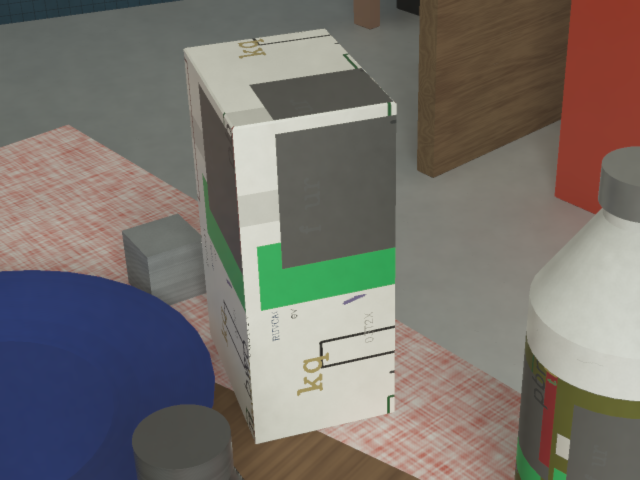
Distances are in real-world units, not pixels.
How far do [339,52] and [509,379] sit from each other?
60.80 inches

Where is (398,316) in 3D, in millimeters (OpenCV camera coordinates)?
(149, 145, 2149)

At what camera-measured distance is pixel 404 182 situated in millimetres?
2615

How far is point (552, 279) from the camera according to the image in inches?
15.35

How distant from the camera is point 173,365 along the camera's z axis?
546mm

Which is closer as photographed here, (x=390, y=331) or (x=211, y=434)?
(x=211, y=434)

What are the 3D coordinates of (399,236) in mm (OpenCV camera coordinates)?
(169, -7, 2405)

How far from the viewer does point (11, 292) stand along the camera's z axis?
60.6 centimetres

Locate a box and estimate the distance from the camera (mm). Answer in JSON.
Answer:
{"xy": [296, 228], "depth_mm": 465}

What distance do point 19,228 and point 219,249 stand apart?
227 mm

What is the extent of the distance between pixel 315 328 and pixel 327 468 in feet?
0.206

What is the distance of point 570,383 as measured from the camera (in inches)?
15.10

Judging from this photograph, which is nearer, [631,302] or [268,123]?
[631,302]

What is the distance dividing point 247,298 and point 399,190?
6.964 ft

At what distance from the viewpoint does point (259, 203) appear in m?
0.454

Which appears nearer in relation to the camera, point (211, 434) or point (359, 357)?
point (211, 434)

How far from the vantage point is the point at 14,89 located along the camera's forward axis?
10.350 feet

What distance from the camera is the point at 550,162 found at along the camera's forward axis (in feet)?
8.796
